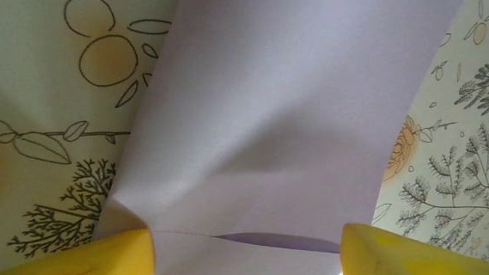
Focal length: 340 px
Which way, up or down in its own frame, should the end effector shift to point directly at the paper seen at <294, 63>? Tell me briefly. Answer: Move the gripper up.
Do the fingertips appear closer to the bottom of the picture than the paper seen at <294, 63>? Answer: Yes.
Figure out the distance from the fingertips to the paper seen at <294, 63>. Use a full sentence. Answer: Measured from the fingertips, the paper seen at <294, 63> is 0.053 m away.
